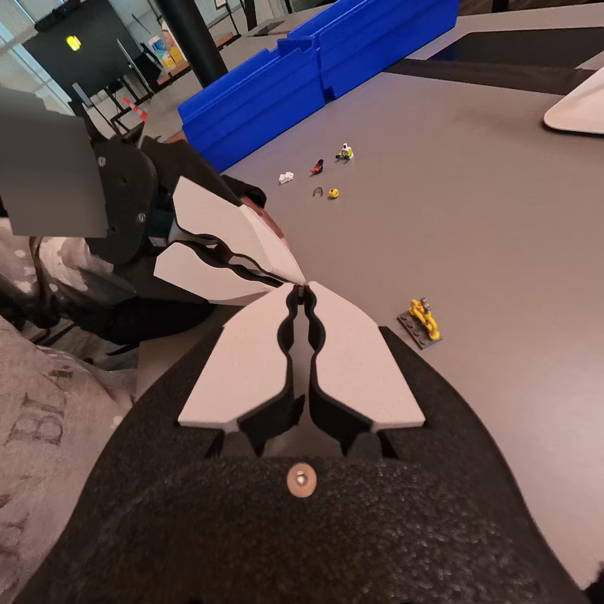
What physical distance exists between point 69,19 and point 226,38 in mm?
3927

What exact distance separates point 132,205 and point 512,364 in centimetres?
25.3

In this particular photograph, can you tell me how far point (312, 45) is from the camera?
44.9cm

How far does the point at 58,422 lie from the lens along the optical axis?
7.56 inches

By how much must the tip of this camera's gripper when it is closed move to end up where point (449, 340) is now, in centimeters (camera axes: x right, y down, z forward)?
(10.5, 3.6, 3.6)

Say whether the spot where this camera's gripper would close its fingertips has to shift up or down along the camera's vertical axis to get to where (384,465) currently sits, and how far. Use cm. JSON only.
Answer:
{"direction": "down", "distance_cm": 4.2}

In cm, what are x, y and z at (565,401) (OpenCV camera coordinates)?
(14.5, 5.5, 14.0)

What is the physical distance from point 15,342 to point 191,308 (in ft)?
0.451

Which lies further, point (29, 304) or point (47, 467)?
point (29, 304)

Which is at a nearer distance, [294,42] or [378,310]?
[378,310]

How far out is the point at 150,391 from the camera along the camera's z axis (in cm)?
7.1

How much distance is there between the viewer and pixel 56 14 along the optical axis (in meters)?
3.922

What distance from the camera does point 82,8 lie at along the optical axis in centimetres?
391.0

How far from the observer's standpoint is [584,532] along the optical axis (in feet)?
0.373

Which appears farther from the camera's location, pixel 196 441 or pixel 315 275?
pixel 315 275

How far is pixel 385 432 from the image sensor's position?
0.204 feet

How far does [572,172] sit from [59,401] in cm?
46.6

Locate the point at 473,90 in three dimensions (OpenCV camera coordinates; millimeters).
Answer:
(234, -288, 346)

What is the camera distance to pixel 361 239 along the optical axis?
270 mm

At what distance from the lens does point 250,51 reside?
0.993 meters

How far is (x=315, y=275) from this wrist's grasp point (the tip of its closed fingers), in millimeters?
123

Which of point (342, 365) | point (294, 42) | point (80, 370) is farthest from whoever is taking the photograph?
point (294, 42)

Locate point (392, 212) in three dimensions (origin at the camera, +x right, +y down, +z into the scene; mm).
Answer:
(98, -98, 275)

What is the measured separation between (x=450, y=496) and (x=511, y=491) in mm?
15

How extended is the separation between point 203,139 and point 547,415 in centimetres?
59.0

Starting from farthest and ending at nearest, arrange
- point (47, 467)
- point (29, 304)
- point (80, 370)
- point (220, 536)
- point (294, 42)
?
point (294, 42) → point (29, 304) → point (80, 370) → point (47, 467) → point (220, 536)

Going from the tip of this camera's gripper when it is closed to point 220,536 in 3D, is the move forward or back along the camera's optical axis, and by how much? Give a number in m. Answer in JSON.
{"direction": "back", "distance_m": 0.102}
